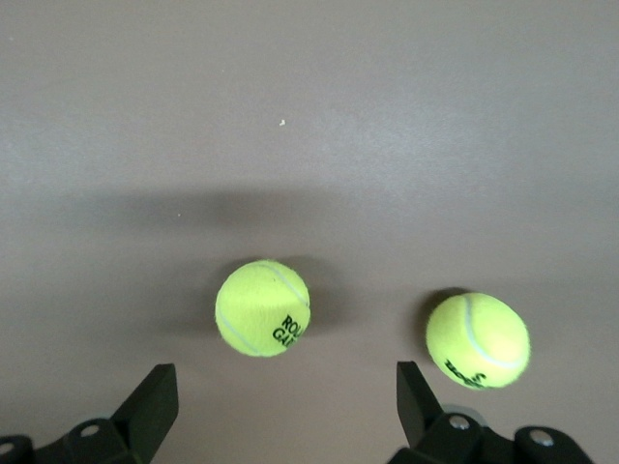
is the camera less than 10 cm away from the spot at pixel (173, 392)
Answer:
Nope
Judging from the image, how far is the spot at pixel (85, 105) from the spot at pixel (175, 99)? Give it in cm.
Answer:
Around 6.9 cm
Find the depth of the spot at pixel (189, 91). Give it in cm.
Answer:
Around 27.6 cm
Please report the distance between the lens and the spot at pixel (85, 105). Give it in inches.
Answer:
Around 11.0 in
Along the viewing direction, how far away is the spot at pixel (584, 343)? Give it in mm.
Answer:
Around 301 mm
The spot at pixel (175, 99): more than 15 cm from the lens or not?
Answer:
Yep
